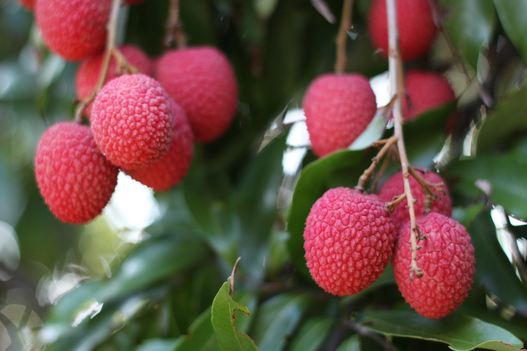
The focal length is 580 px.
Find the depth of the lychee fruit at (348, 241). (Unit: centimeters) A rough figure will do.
19
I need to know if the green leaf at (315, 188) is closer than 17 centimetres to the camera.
no
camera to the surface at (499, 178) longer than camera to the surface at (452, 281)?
yes
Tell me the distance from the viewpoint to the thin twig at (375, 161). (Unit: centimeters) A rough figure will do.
20
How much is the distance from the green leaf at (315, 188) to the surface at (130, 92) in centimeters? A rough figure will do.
8
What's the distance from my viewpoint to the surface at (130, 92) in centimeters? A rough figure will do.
19
